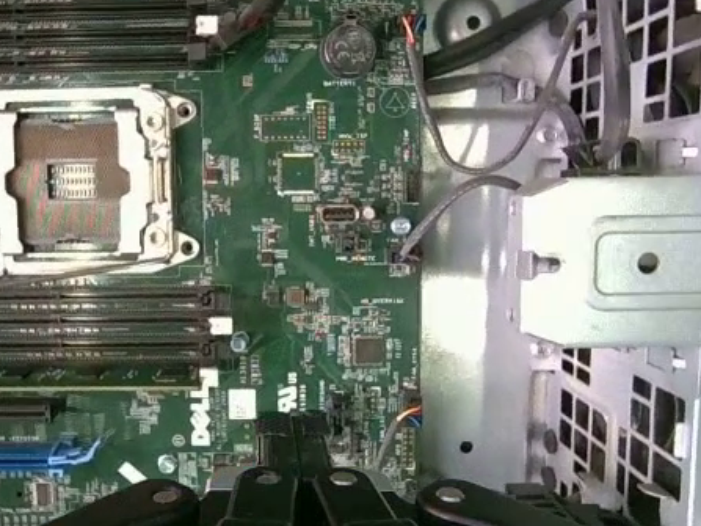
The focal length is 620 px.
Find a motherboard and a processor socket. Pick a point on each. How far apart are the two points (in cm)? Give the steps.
Motherboard: at (96, 233), depth ≈ 25.5 cm
Processor socket: at (68, 165), depth ≈ 25.4 cm
Gap in the image plane ≈ 3.0 cm
Depth gap = 25.5 − 25.4 = 0.1 cm
Distance = √(gap in the image plane² + depth gap²) = √(3.0² + 0.1²) = 3.0 cm
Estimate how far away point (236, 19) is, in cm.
22.7
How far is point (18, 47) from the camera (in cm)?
25.1
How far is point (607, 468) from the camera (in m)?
0.23
